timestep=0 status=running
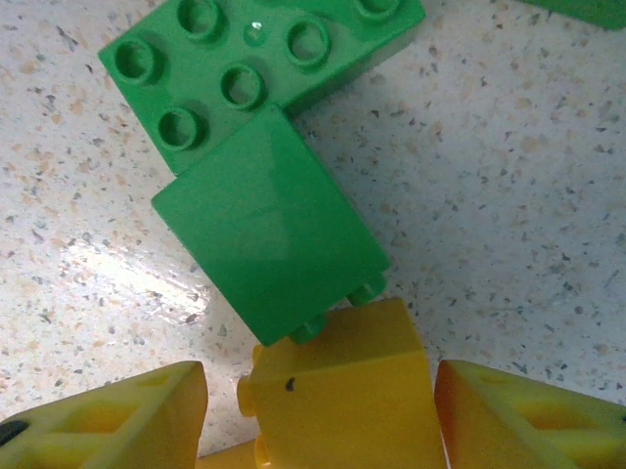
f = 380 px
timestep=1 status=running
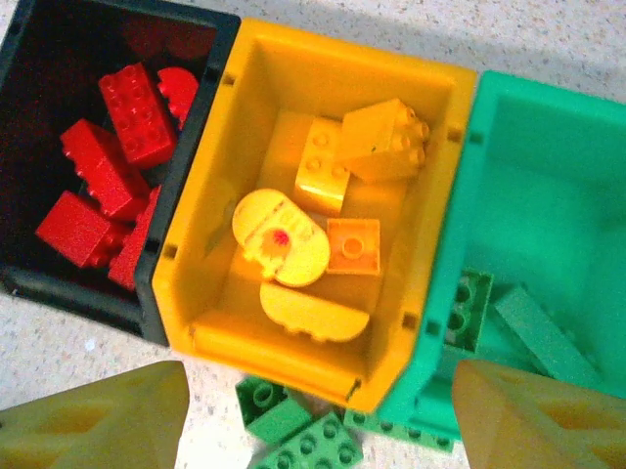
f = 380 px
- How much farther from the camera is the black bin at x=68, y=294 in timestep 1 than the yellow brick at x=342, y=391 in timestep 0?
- 13.6 centimetres
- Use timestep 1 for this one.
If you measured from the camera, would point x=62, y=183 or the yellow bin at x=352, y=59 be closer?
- the yellow bin at x=352, y=59
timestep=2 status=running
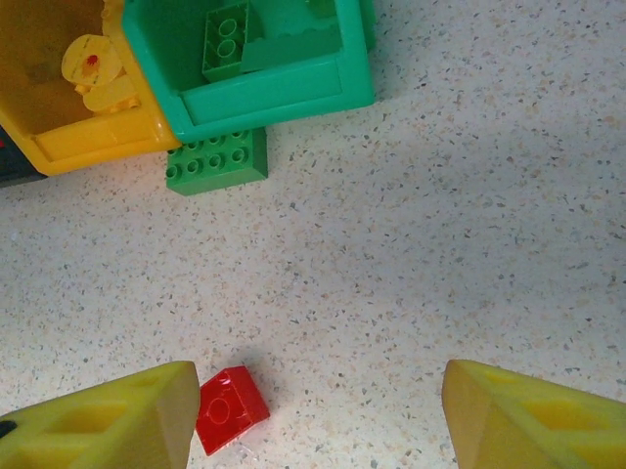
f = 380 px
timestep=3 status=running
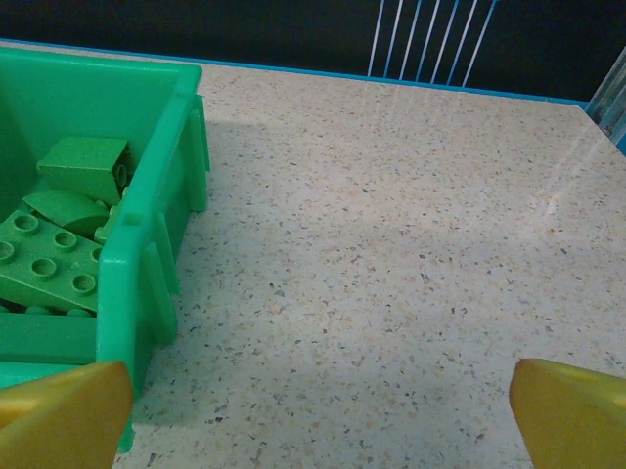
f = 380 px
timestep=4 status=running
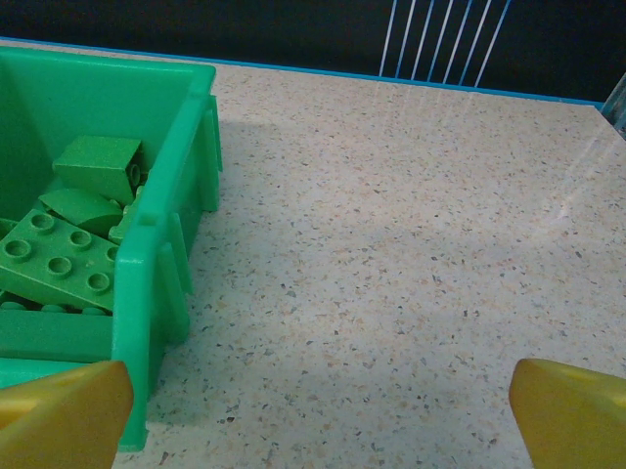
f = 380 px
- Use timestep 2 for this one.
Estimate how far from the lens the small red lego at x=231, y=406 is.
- around 19.4 centimetres
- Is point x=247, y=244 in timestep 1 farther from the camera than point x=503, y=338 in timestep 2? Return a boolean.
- true
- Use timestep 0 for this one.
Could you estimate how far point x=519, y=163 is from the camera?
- around 9.9 centimetres
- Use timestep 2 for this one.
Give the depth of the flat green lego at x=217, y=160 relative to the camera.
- around 23.2 centimetres
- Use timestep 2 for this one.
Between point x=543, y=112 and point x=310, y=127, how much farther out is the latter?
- around 4.6 centimetres
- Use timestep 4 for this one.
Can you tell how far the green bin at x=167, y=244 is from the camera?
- around 13.1 centimetres
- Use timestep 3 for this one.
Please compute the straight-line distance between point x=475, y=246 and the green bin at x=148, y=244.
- around 19.7 centimetres
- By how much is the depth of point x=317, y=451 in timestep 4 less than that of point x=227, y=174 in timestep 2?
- 7.8 centimetres
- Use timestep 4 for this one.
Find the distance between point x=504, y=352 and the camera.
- around 19.2 centimetres
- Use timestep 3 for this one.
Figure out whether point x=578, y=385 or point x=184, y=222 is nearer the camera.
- point x=578, y=385
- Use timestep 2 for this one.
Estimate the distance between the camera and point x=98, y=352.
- around 26.0 centimetres
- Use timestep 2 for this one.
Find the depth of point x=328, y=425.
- around 19.7 centimetres
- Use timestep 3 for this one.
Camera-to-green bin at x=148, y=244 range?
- around 12.8 centimetres
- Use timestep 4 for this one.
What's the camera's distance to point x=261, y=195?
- around 25.9 centimetres
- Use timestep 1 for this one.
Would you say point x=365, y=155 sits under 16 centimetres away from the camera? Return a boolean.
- false
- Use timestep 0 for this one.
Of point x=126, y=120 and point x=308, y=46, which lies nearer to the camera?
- point x=308, y=46
